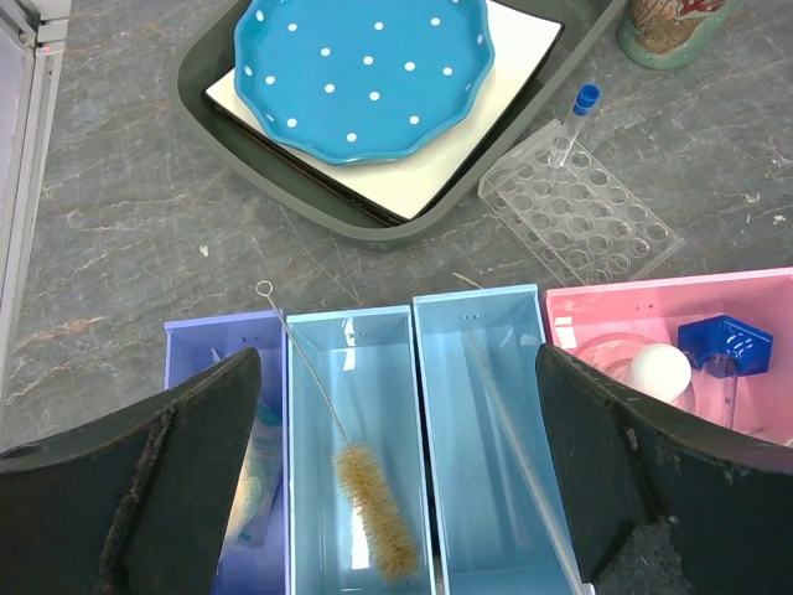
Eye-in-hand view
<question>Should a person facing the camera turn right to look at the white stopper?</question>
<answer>no</answer>
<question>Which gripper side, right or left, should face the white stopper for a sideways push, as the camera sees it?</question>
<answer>right</answer>
